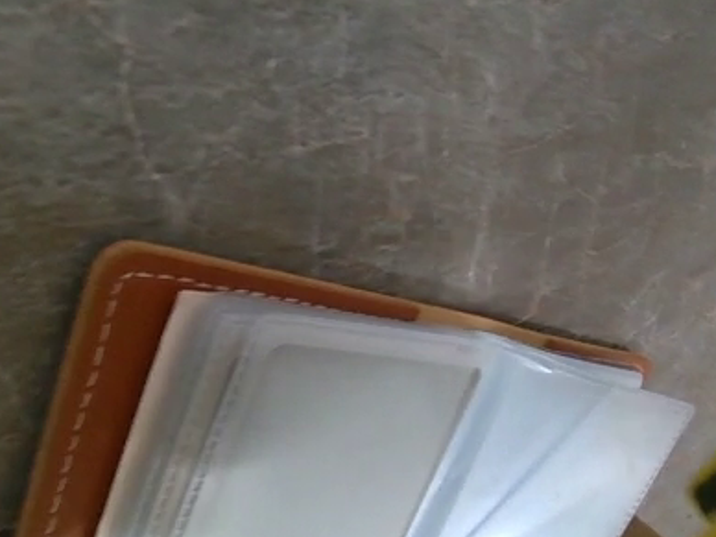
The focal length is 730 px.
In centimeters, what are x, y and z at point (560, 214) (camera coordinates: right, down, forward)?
(4.0, -1.0, 14.8)

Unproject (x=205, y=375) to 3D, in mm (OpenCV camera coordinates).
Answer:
(-20, 14, 93)

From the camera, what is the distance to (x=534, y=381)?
0.483 feet

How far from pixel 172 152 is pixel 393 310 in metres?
0.05

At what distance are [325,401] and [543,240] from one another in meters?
0.06

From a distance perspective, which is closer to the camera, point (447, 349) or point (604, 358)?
point (447, 349)

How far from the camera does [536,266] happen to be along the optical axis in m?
0.15

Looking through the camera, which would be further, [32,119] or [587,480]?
[587,480]

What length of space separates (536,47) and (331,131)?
0.139 feet

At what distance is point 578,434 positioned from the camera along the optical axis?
0.547 ft

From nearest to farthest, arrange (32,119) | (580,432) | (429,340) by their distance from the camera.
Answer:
1. (32,119)
2. (429,340)
3. (580,432)

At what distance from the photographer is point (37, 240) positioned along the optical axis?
0.08 metres

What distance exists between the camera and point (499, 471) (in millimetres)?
150

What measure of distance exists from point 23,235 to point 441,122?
65 millimetres

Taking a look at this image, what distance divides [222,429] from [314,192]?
3.6cm

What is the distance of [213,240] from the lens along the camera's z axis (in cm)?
9.7

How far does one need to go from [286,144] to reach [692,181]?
12.0 centimetres

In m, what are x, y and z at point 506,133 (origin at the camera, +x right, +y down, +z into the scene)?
(0.025, -0.023, 0.128)

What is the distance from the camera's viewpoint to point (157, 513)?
0.315ft

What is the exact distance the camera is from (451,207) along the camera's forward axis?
126mm

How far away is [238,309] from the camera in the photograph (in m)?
0.09

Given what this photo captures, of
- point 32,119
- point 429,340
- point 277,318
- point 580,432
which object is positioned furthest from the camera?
point 580,432

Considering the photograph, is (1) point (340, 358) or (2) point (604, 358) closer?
(1) point (340, 358)
